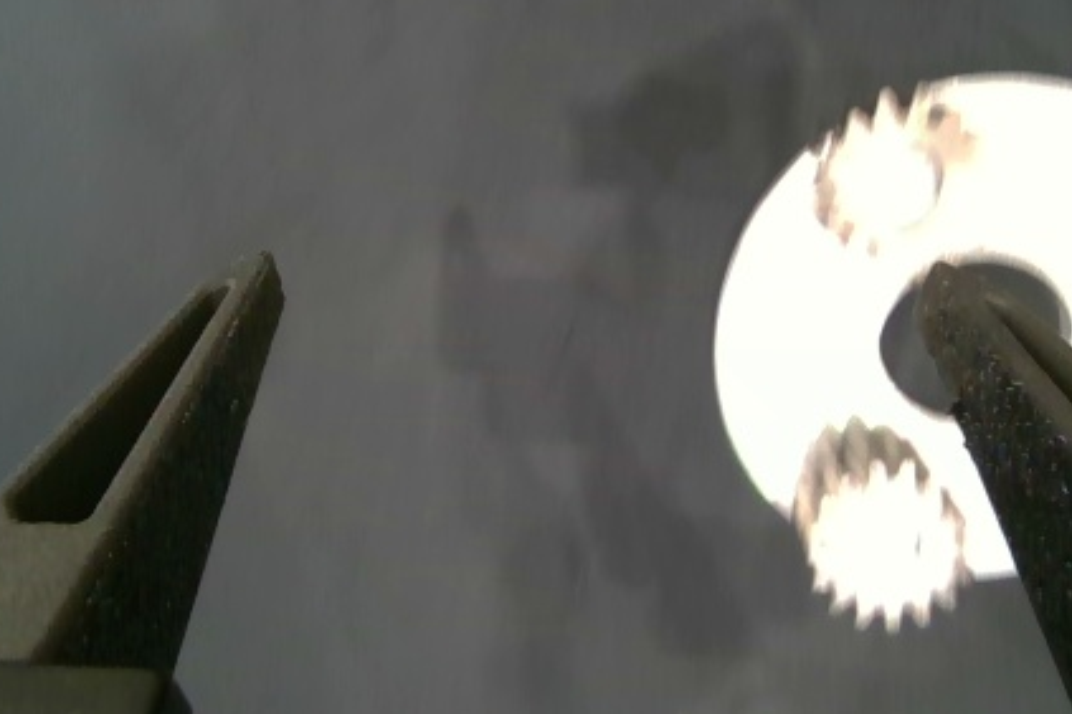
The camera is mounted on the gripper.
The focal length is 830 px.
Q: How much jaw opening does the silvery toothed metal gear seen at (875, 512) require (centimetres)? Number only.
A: 3.7
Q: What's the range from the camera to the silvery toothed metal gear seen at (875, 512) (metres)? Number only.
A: 0.203
